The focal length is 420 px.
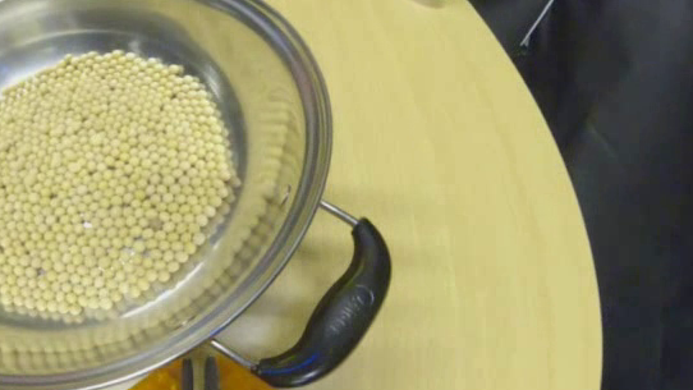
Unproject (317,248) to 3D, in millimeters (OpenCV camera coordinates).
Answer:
(-15, 34, 231)

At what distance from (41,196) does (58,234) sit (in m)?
0.028

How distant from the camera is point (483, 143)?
0.323 metres

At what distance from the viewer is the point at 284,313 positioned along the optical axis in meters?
0.205

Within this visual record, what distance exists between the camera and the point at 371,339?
0.702 feet

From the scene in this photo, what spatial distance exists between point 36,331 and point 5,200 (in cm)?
8.8

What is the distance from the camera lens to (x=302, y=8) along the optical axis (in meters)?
0.354

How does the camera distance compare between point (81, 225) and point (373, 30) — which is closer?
point (81, 225)

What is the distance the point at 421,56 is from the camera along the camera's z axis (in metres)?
0.360

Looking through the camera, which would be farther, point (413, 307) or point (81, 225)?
point (413, 307)

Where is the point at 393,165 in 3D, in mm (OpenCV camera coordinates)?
(33, -22, 281)

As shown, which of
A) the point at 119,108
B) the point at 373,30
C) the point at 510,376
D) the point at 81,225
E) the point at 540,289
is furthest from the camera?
the point at 373,30

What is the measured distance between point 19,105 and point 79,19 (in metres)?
0.074

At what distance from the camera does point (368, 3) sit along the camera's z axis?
390mm

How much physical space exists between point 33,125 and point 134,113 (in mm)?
63

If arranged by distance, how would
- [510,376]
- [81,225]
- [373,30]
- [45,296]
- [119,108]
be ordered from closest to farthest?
1. [45,296]
2. [81,225]
3. [119,108]
4. [510,376]
5. [373,30]

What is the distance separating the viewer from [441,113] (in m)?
0.326

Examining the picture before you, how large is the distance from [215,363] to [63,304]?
0.090 meters

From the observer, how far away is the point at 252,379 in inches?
4.85

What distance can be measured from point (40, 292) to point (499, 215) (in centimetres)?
29.4

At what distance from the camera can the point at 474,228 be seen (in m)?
0.276

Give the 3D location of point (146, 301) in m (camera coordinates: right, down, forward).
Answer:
(-0.090, 0.057, 0.169)

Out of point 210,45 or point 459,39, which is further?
point 459,39
